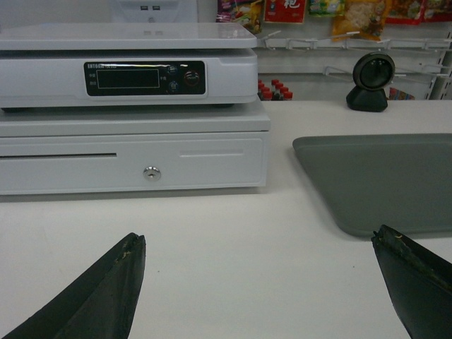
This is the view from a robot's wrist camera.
Depth-wise, along the approach, the white scale @ column 97, row 119 lies in front of the fingers by 261 millimeters.
